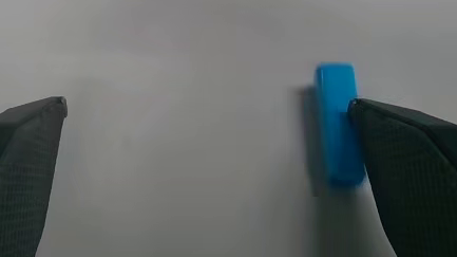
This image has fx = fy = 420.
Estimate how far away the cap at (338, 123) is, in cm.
11.3
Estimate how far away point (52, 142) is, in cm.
9.3
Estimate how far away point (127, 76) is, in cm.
13.3
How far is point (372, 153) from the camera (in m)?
0.088
